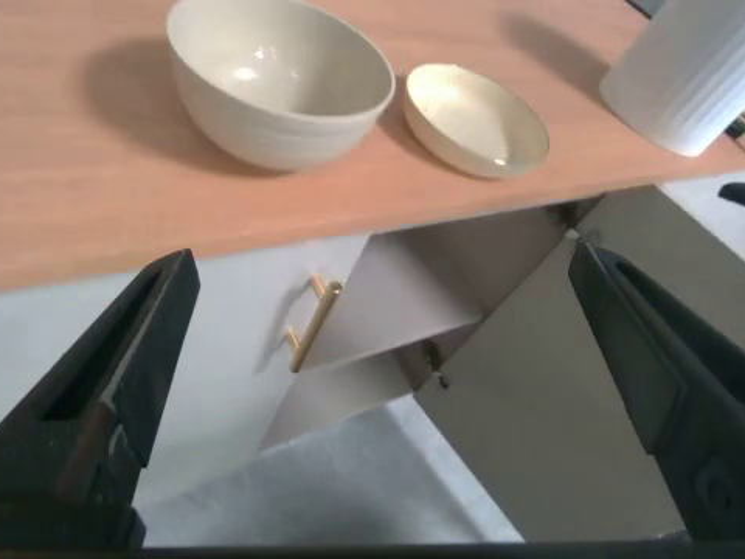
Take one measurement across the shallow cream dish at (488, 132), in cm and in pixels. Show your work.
True size ≈ 13.9 cm
Endpoints: (404, 86), (541, 161)
Apparent size = √((541 - 404)² + (161 - 86)²) = 156 px
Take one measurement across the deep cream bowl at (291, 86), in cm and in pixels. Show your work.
True size ≈ 13.7 cm
Endpoints: (177, 86), (395, 86)
Apparent size = 395 - 177 = 218 px
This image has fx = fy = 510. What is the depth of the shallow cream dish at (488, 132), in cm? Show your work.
Depth = focal length × true size / apparent size = 510 × 13.9 / 156 = 45.4 cm
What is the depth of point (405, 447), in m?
1.091
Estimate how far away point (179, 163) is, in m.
0.323
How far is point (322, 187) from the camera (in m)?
0.352
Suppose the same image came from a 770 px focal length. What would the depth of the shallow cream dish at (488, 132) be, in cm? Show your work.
Depth = focal length × true size / apparent size = 770 × 13.9 / 156 = 68.6 cm
